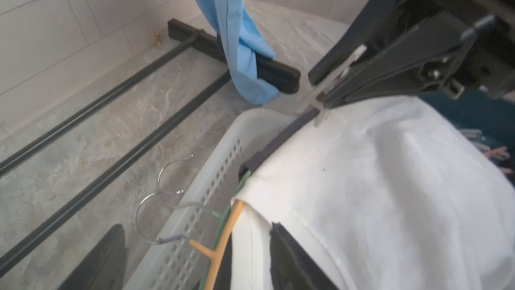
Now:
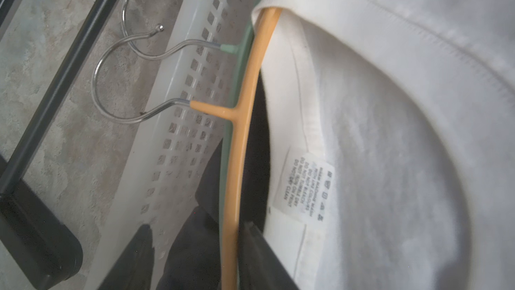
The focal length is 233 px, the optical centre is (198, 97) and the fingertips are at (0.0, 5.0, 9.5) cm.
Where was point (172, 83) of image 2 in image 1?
[177, 226]
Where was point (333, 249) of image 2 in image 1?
out of view
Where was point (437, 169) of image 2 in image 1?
out of view
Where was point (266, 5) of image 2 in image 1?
[238, 198]
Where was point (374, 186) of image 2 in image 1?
out of view
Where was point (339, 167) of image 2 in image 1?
out of view
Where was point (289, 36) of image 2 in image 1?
[250, 217]
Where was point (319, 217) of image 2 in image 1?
out of view
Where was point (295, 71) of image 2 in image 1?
[251, 239]
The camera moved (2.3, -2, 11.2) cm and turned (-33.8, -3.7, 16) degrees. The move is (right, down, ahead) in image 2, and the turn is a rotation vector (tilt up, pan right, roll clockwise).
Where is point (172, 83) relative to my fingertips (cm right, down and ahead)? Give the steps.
Match in image 1: (177, 226)
Lens distortion: small, but non-square pixels can throw off triangulation
Depth ≈ 13.9 cm
Right of the camera = (x - centre x) * depth / focal length = (172 - 198) * 13.9 / 233 = -1.6 cm
Down from the camera = (y - centre y) * depth / focal length = (83 - 97) * 13.9 / 233 = -0.8 cm
From the fingertips = (right, down, depth) - fingertips = (-1.6, -0.8, 13.9) - (0.0, 5.0, 9.5) = (-1.6, -5.8, 4.4) cm
Between the fingers? no
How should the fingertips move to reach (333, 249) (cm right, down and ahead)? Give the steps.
Match in image 1: out of view, so can't triangulate
Depth ≈ 9.8 cm
Right of the camera ≈ 5.7 cm
Down from the camera ≈ 6.0 cm
From the fingertips = (right, down, depth) - fingertips = (5.7, 6.0, 9.8) - (0.0, 5.0, 9.5) = (5.7, 1.0, 0.3) cm
Between the fingers? no
